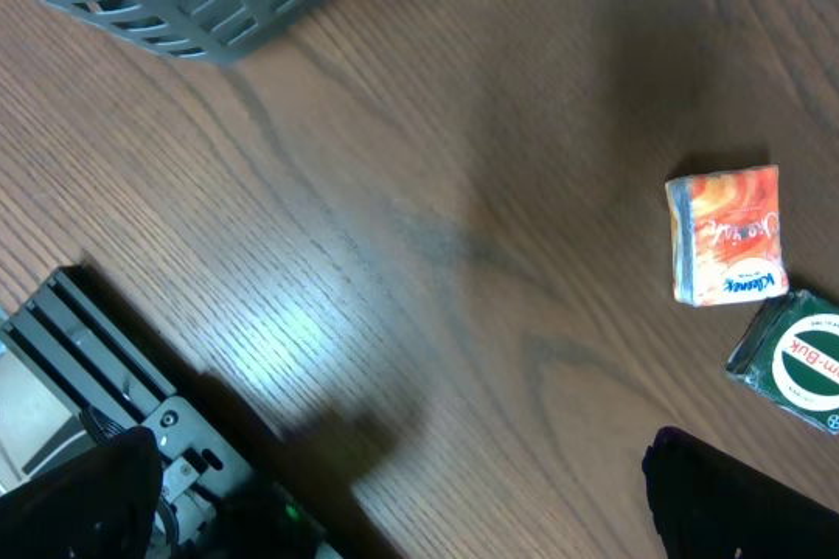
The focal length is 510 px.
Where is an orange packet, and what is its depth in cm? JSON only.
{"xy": [724, 202], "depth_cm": 27.1}
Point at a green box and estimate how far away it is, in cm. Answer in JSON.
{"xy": [810, 356], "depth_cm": 28.2}
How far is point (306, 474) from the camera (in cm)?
32.4
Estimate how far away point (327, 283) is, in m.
0.315
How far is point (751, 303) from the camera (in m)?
0.304
